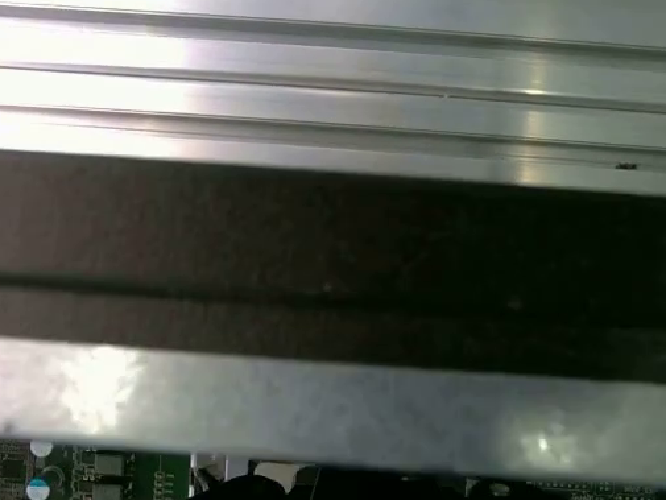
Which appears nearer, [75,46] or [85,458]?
[85,458]

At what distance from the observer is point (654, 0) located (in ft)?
0.660

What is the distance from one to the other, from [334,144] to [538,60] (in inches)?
3.45

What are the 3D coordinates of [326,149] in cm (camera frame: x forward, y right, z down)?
(20.8, -0.3, -4.0)

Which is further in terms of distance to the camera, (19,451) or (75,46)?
(75,46)

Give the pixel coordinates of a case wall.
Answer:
[336, 413]

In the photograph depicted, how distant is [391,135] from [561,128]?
0.067m

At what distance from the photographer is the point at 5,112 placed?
8.18 inches

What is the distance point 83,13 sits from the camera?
0.673 ft

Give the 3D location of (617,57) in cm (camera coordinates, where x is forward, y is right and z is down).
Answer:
(20.3, 11.3, -7.6)

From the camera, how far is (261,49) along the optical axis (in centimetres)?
20.6

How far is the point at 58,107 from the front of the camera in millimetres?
207

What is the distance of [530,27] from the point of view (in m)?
0.203

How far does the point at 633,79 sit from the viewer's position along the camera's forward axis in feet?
0.669

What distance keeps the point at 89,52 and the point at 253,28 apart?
0.067m

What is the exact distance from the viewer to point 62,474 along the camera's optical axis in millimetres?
183

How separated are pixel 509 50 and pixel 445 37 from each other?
0.026 metres
